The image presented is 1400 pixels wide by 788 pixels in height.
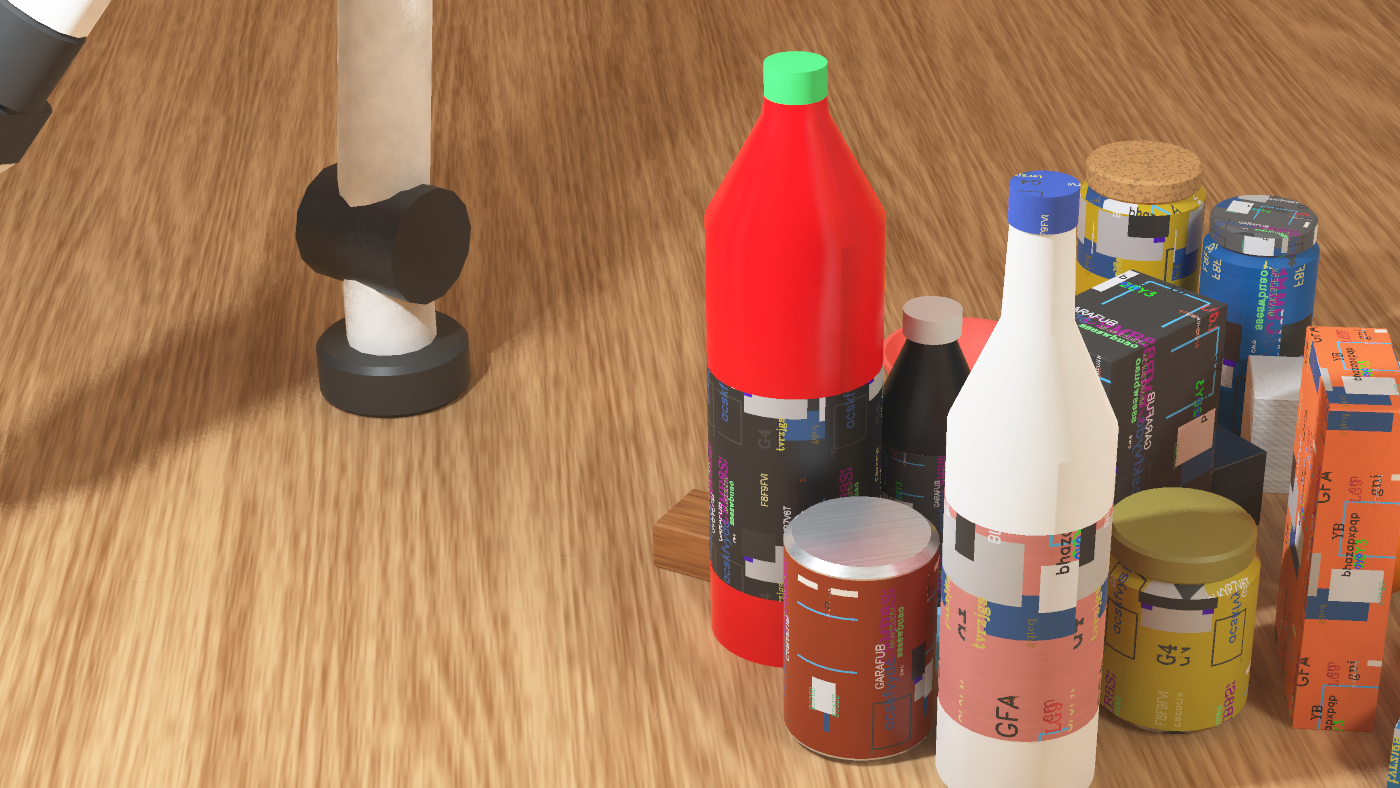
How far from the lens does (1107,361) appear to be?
1.200 metres

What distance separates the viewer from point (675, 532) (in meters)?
1.338

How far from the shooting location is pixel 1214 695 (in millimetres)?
1196

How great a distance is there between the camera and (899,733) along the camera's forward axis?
1.186 m

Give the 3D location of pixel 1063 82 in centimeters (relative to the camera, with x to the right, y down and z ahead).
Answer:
(29.7, -25.5, 202.3)

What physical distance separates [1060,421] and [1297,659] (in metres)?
0.222

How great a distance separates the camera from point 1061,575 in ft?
3.604

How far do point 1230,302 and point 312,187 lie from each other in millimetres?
551

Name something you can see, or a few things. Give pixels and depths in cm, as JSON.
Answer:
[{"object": "can", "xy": [859, 628], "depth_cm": 115.3}, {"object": "box", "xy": [1340, 529], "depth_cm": 115.8}]

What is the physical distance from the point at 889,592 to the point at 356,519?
1.268ft

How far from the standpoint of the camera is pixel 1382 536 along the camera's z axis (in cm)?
115.8

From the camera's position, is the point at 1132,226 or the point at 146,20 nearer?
the point at 1132,226

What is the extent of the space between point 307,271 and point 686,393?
326 millimetres

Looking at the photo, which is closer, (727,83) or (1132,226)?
(1132,226)

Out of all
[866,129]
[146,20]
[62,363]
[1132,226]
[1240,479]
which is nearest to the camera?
[1240,479]

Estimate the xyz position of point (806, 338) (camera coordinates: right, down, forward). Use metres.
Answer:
(0.051, -0.026, 1.180)

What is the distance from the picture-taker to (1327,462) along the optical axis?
114.3cm

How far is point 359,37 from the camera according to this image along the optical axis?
1.438m
